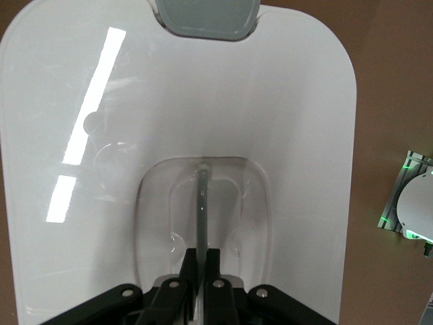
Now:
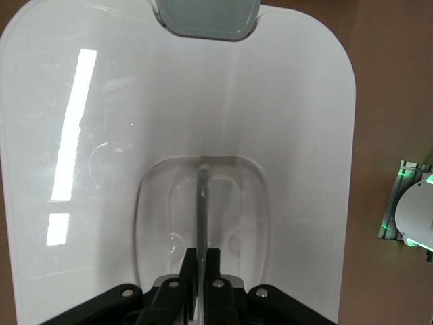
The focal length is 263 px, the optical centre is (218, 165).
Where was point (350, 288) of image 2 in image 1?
[345, 277]
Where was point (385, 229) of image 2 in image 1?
[385, 221]
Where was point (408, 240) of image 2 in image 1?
[407, 231]
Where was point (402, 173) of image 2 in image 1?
[407, 166]
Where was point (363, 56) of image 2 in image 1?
[381, 39]
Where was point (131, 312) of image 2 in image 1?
on the gripper
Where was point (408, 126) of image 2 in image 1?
[417, 117]
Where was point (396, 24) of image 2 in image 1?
[415, 11]
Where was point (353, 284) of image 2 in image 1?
[349, 273]
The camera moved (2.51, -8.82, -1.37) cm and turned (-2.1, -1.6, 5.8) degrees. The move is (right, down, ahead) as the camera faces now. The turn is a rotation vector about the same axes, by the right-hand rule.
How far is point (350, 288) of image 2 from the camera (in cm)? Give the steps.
Same point in image 1: (345, 277)
Lens distortion: small
Corrected for the turn = (345, 277) rotated by (2.1, 1.6, -5.8) degrees = (363, 254)
Disparity in y = 254 - 288 = -34 px
Pixels from centre = 254 - 165 = 89 px
Depth = (focal length * move down - pixels from centre * move ahead) / disparity = (263 * (-8.82) - 89 * (-1.37)) / (-34) = (-2319.66 - (-121.93)) / (-34) = -2197.73 / (-34) = 64.6 cm
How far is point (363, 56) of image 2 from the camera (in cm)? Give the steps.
Same point in image 1: (381, 39)
Lens distortion: small
Corrected for the turn = (381, 39) rotated by (2.1, 1.6, -5.8) degrees = (380, 8)
Disparity in y = 8 - 56 = -48 px
Pixels from centre = 8 - 165 = -157 px
Depth = (focal length * move down - pixels from centre * move ahead) / disparity = (263 * (-8.82) - (-157) * (-1.37)) / (-48) = (-2319.66 - 215.09) / (-48) = -2534.75 / (-48) = 52.8 cm
